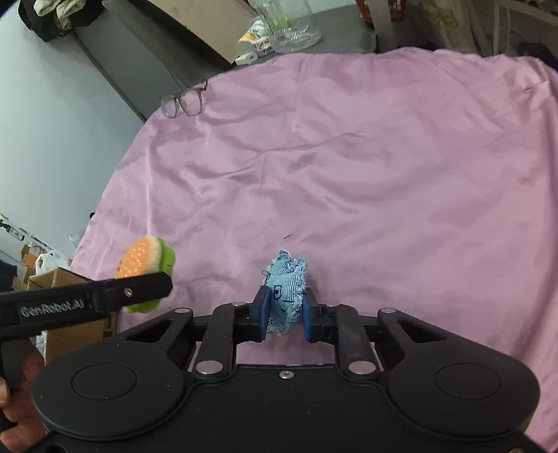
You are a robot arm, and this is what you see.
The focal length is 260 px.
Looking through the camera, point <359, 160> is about 229 millimeters away.
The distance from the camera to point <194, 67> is 549 millimeters.
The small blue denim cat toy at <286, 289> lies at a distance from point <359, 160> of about 150 millimeters.
